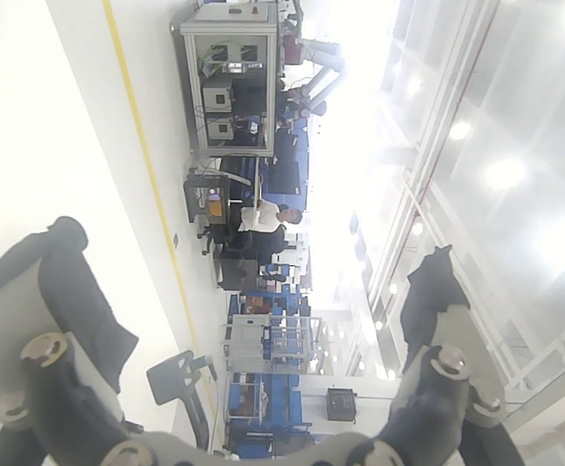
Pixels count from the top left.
The spot at pixel (548,135) has a depth from the camera of 3.9 metres.
The camera is separated from the grey equipment cabinet at (227,77) by 3.1 metres.
Of the spot at pixel (376,409) and the spot at pixel (193,87), the camera is farther from the spot at pixel (376,409).
Of the spot at pixel (251,391) and the spot at pixel (94,442), the one nearer the lens is the spot at pixel (94,442).
The grey equipment cabinet at (227,77) and the spot at pixel (251,391) are 5.1 metres apart.
The z-distance from the camera to the spot at pixel (221,48) is 3.0 metres.
